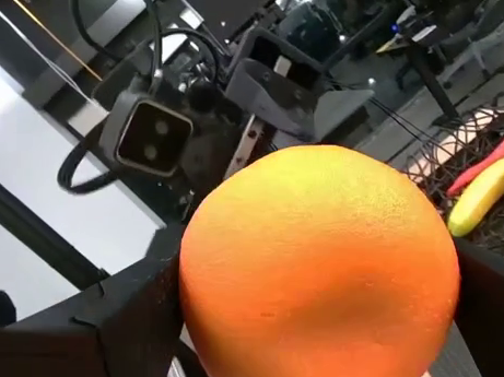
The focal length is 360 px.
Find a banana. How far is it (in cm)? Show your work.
Position in the image: (492, 184)
Edge pixels: (480, 175), (502, 196)
Size in pixels = √((502 − 480)² + (196 − 175)²) = 30 px
Real size ≈ 4.0 cm
Distance from the camera = focal length × real size / size in pixels = 360 × 4.0 / 30 = 48.0 cm
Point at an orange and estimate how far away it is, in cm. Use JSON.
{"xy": [319, 275], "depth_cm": 7.8}
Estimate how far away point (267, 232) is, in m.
0.081
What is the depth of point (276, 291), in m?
0.078
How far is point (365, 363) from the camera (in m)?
0.078
